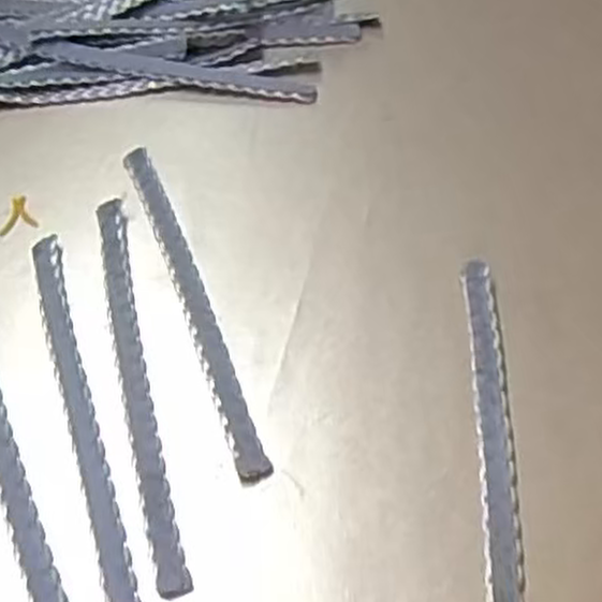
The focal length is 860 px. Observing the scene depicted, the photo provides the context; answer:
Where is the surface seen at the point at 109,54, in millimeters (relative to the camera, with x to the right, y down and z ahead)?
(-108, -139, 473)

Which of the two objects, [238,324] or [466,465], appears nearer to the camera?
[466,465]

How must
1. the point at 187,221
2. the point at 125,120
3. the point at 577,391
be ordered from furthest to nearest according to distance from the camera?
the point at 125,120
the point at 187,221
the point at 577,391

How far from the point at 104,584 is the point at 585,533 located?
0.555ft

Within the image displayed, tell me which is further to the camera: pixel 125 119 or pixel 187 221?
pixel 125 119

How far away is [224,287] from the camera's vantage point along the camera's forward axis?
1.254 ft

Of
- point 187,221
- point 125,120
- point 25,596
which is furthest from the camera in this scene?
point 125,120

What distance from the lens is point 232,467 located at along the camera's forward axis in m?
0.328

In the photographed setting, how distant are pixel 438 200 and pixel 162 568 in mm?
216

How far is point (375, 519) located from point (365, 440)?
0.032 metres

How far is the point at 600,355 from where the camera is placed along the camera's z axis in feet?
1.177

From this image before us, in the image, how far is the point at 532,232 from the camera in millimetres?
400

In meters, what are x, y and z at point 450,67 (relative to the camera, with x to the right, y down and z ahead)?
(0.083, -0.131, 0.481)

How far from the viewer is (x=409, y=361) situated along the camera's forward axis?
356 mm

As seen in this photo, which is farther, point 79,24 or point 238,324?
point 79,24

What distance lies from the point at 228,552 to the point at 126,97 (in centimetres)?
26.7

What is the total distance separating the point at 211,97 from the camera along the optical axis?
0.464 meters

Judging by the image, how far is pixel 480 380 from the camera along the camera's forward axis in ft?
1.130

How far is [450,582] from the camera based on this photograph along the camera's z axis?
0.302 m

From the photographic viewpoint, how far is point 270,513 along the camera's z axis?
31.9 centimetres

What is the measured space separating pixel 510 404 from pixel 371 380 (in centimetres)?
5.4

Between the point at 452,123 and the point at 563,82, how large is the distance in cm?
7.2

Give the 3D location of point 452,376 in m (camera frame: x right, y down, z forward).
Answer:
(0.061, 0.030, 0.351)
